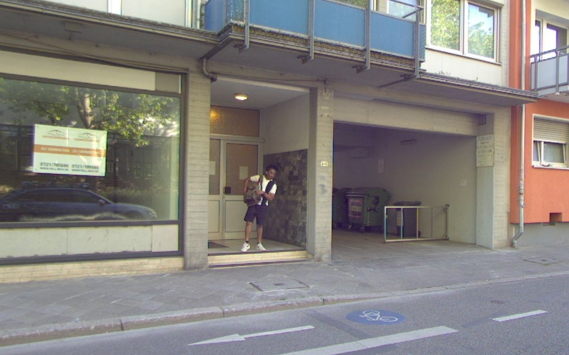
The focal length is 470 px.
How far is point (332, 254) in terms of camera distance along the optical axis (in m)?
9.74

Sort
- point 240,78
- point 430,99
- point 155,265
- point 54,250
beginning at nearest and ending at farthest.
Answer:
point 54,250, point 155,265, point 240,78, point 430,99

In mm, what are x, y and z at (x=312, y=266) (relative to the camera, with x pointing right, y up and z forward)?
(515, -1577, 8600)

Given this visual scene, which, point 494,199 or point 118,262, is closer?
point 118,262

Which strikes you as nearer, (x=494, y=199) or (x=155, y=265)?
(x=155, y=265)

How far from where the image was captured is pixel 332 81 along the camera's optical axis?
9.67m

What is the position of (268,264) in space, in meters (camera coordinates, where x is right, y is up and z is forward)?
(-0.28, -1.52, 8.56)

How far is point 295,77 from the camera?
9.29 m

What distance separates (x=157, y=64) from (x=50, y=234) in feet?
10.2

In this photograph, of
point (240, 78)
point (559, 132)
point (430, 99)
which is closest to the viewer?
point (240, 78)

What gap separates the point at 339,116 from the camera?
33.9 ft

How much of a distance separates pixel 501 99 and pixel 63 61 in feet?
31.5

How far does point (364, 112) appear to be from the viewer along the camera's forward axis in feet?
35.0

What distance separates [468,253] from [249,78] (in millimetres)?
6140

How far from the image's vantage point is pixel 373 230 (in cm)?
1471

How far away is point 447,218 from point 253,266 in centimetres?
708

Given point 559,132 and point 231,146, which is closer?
point 231,146

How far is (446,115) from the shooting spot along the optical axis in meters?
11.8

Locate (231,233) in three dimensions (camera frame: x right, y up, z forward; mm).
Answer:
(-1232, -1270, 11271)

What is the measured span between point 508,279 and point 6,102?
39.9 ft

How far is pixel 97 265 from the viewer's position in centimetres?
771

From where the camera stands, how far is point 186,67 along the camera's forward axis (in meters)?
8.31

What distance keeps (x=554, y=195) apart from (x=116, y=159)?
13.4 m
